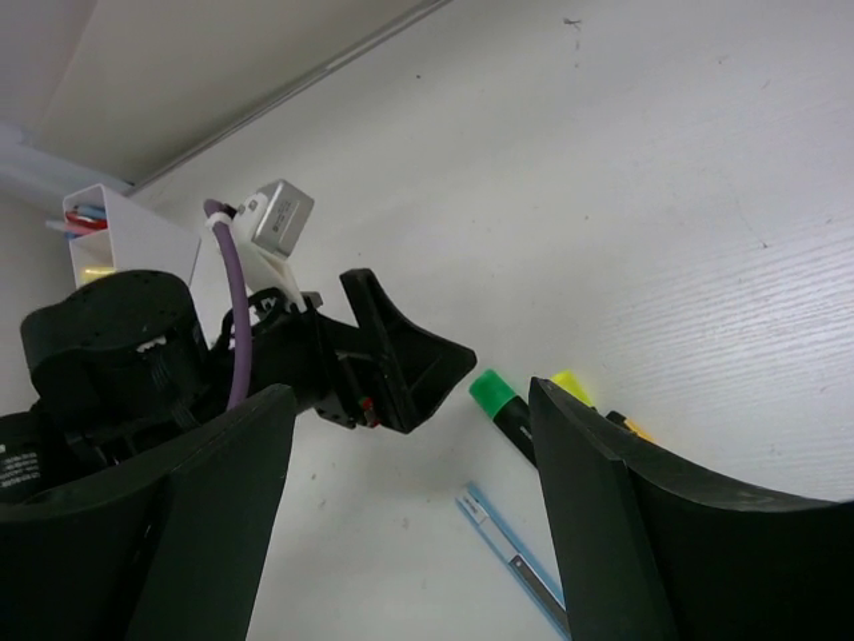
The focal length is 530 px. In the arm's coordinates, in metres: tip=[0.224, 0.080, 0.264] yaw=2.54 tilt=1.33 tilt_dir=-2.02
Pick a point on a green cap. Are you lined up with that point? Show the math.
Green cap: at (487, 390)
Where the gripper would land if lowered straight down: (623, 482)
Offset right in the image ≈ -0.084 m
Offset up in the image ≈ 0.071 m
Image right, in the arm's axes = (cos(yaw), sin(yaw)) = (cos(2.54), sin(2.54)) = (-0.824, 0.566)
Image up, in the arm's axes = (-sin(yaw), cos(yaw)) = (-0.566, -0.824)
Move = offset right · image right + offset up · image up = -0.084 · (-0.824, 0.566) + 0.071 · (-0.566, -0.824) = (0.029, -0.106) m
Goal = tip + move = (0.224, 0.080) + (0.029, -0.106) = (0.253, -0.026) m
Distance to move = √(0.029² + (-0.106)²) = 0.110 m
Lined up (within 0.02 m)? 0.110 ≥ 0.02, so no
